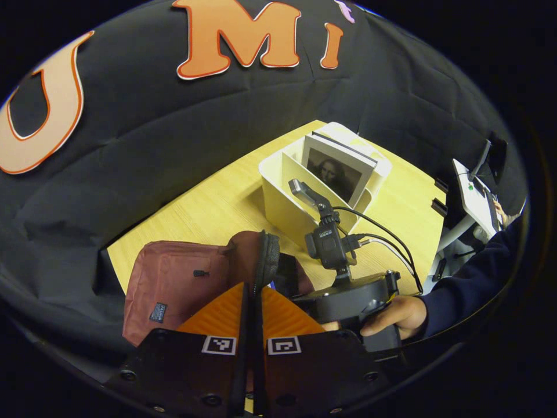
Please determine whether the spot at pixel 111,287 is closer to the camera than the spot at pixel 184,299. True or false?
false
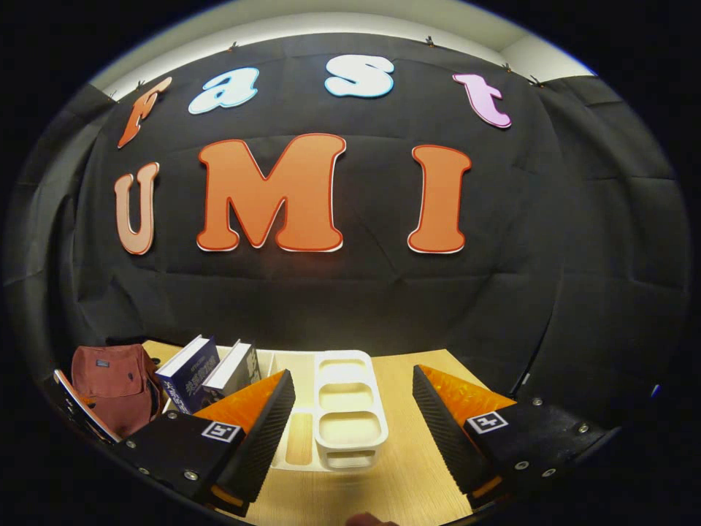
Please determine whether the spot at pixel 399,105 is closer to the camera than the spot at pixel 347,332. True or false?
true
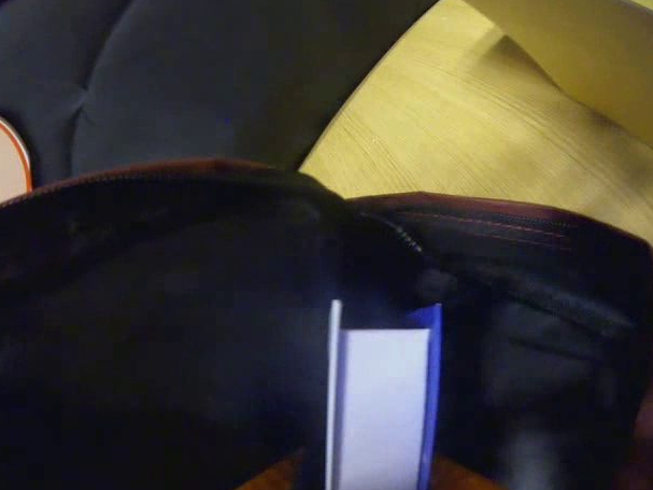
Please determine whether the spot at pixel 223,122 is closer to the camera than the spot at pixel 445,477. True or false?
false
